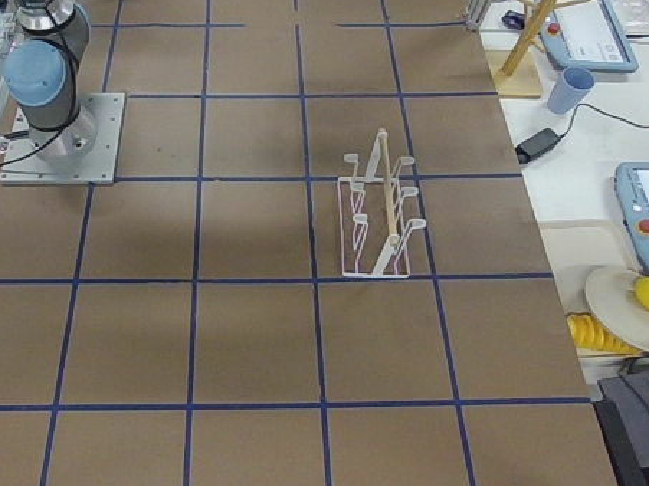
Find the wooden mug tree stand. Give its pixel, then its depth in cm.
(515, 71), 140.7 cm
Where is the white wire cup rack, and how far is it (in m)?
(376, 227), 1.115 m
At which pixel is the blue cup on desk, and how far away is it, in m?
(574, 82), 1.308 m
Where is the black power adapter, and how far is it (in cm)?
(547, 138), 130.4 cm
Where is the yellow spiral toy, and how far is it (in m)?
(586, 332), 1.042 m
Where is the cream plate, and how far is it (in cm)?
(612, 296), 108.8 cm
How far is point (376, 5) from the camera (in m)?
1.455
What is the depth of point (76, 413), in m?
0.943
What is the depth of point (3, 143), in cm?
121.9
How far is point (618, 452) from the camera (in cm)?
90.0
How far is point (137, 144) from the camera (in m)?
1.228
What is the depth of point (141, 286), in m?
1.058
